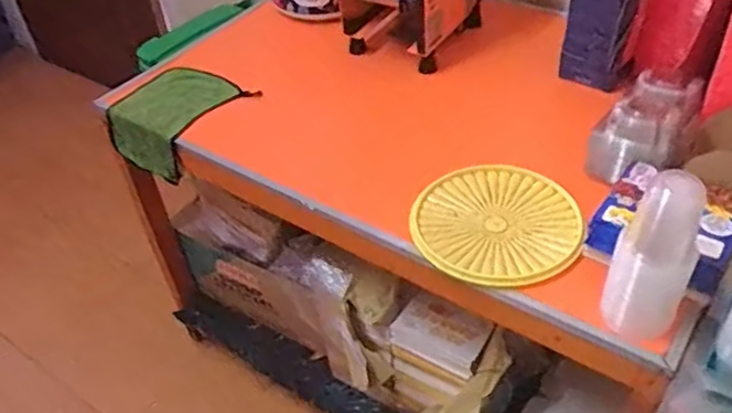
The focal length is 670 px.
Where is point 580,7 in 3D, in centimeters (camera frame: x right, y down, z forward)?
(39.6, -36.7, 123.0)

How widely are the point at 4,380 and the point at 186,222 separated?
2.549 feet

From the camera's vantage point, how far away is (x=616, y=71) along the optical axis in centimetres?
127.5

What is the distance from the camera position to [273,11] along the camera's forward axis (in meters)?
1.56

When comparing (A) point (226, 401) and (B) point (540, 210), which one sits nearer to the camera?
(B) point (540, 210)

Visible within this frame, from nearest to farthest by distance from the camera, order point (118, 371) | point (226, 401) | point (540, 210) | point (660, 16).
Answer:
point (540, 210), point (660, 16), point (226, 401), point (118, 371)

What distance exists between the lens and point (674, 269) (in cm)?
80.5

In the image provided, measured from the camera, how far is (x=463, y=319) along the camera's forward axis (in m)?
1.30

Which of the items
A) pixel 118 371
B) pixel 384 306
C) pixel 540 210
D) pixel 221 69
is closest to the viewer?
pixel 540 210

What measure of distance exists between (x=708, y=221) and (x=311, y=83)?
2.753ft

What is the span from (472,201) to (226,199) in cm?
67.4

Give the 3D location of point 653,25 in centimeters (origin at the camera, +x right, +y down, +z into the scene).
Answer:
(51.3, -32.2, 118.9)

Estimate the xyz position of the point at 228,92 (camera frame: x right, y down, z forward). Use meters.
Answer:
(-0.286, -0.238, 1.389)

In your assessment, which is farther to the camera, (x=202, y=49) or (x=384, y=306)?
(x=202, y=49)

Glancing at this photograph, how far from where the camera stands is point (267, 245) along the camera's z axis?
1542mm

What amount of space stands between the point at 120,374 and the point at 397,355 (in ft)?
3.47

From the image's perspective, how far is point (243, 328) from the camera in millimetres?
1782

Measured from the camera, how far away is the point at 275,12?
1556 mm

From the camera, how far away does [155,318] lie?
1971mm

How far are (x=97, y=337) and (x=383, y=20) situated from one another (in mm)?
1380

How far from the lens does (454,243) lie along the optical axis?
3.365 feet

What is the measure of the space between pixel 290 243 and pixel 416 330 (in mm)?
348

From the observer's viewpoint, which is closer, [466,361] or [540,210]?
[540,210]
